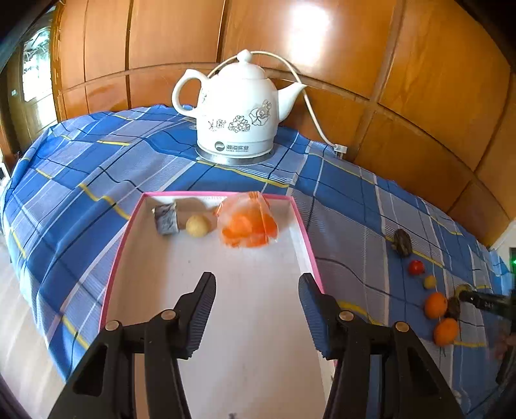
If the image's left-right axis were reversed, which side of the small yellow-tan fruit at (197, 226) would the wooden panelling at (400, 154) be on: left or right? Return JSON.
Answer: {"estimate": "left"}
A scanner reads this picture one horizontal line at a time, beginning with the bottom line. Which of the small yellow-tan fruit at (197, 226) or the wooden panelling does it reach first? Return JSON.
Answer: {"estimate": "the small yellow-tan fruit"}
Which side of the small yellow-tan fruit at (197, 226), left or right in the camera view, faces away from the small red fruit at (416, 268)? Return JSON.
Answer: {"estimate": "left"}
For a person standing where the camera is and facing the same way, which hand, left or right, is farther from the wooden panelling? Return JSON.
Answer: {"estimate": "left"}
